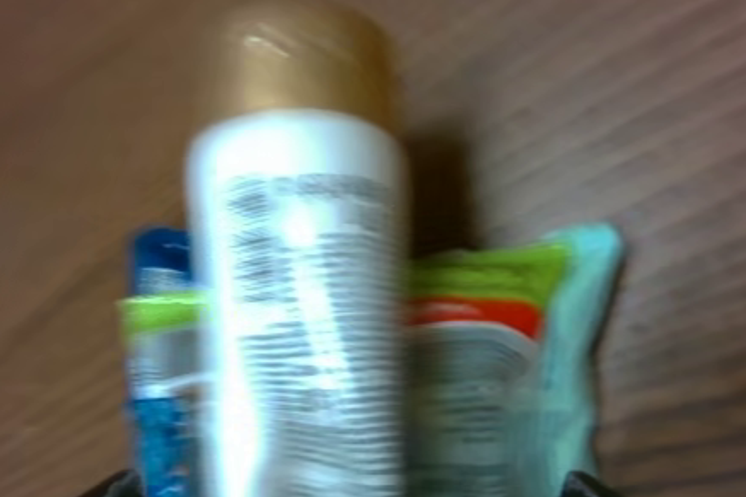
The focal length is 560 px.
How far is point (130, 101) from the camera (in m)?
0.242
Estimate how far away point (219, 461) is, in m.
0.124
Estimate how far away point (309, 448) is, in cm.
11.2
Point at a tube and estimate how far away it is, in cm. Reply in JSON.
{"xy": [294, 166], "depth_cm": 11.4}
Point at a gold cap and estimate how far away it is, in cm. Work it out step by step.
Pixel: (303, 58)
Opposite edges: (214, 58), (390, 67)
Size in pixels = sqrt((390 - 214)^2 + (67 - 58)^2) = 176 px
Actual size: about 4.0 cm
Depth = focal length * actual size / size in pixels = 560 * 4.0 / 176 = 12.7 cm
